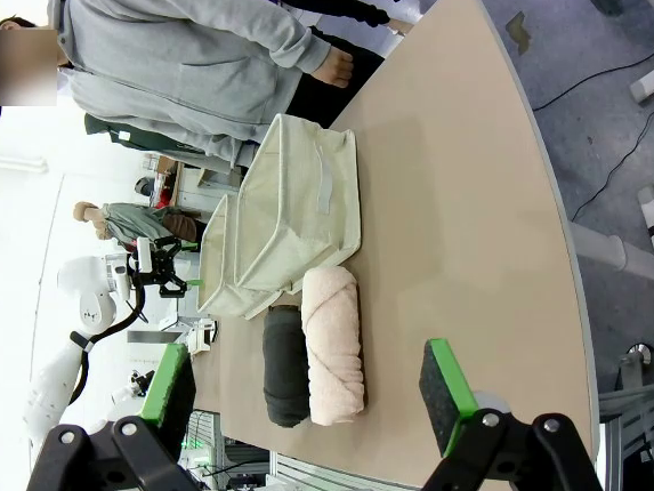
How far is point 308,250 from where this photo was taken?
1.941ft

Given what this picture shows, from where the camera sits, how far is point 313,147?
626mm

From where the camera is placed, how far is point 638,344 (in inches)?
35.22

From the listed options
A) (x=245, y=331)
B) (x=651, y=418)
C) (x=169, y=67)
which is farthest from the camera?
(x=245, y=331)

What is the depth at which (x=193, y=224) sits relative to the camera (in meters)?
2.754

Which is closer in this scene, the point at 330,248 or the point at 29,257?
the point at 330,248

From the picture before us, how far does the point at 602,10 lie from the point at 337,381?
1419 mm

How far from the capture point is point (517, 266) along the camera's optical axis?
352 millimetres

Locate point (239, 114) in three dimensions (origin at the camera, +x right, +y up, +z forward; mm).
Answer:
(-184, 276, 829)

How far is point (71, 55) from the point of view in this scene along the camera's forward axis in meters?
0.645

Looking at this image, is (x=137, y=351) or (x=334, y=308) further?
(x=137, y=351)

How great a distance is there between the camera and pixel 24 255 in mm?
4160

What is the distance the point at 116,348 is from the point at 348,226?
4.512 metres

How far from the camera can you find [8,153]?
4.373 metres

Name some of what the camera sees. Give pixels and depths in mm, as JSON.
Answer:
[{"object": "pale pink towel", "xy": [334, 345], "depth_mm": 527}, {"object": "dark grey towel", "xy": [283, 368], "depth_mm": 648}]

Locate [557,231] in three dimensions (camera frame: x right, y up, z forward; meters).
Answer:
(0.197, 0.012, 0.316)

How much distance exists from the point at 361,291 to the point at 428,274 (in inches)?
5.74

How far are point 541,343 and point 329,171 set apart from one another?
0.406 metres
